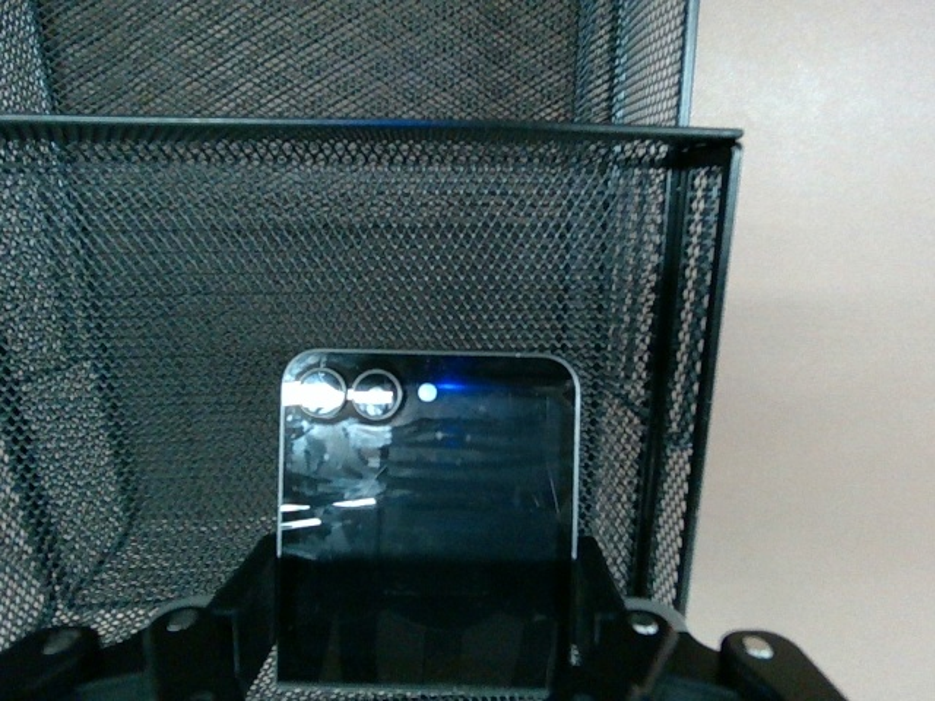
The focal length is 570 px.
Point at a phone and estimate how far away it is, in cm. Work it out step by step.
Pixel: (427, 533)
Edges: (278, 519), (576, 525)
Span in pixels = √((576 − 278)² + (525 − 519)²) = 298 px
Actual span ≈ 7.5 cm
Distance = focal length × actual span / span in pixels = 570 × 7.5 / 298 = 14.3 cm
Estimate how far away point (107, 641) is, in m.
0.228
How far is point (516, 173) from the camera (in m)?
0.155
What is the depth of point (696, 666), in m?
0.104
